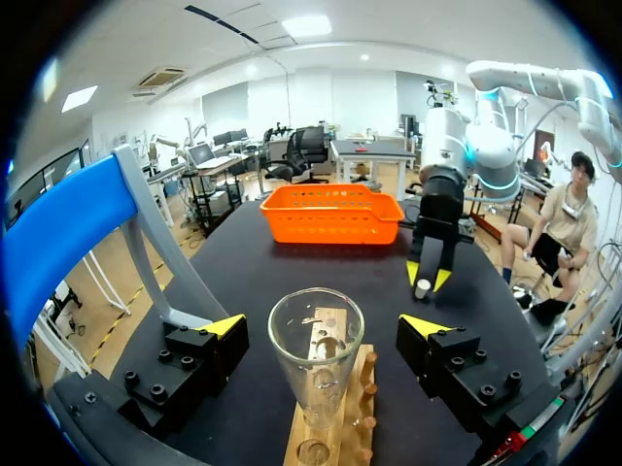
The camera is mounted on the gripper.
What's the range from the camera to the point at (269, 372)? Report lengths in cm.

21.1 cm

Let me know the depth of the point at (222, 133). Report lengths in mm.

4786 mm

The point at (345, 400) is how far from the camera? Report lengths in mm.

167 mm

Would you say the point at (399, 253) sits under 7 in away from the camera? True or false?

False

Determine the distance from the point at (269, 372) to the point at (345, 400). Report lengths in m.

0.099 m

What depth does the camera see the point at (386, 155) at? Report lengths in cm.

153.5 cm

